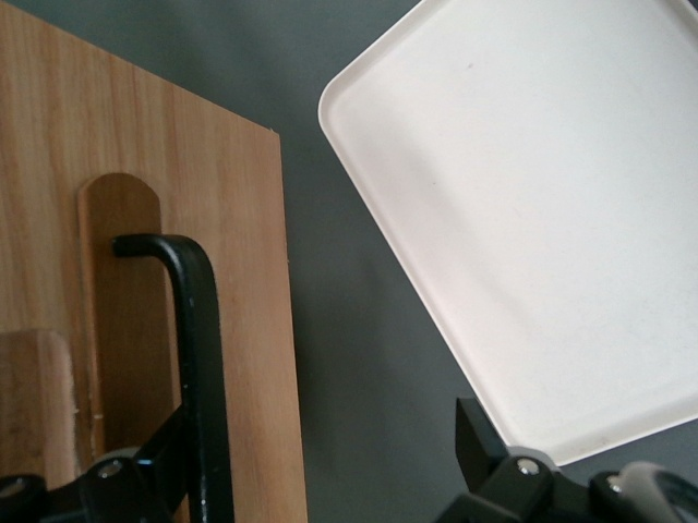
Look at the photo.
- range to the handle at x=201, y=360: 121 millimeters
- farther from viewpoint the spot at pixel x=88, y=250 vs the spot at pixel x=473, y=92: The spot at pixel x=473, y=92
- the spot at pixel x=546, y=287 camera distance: 334 millimeters
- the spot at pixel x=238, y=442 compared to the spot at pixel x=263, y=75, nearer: The spot at pixel x=238, y=442
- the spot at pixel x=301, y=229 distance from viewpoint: 426 millimeters
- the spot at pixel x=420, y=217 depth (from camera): 375 millimeters
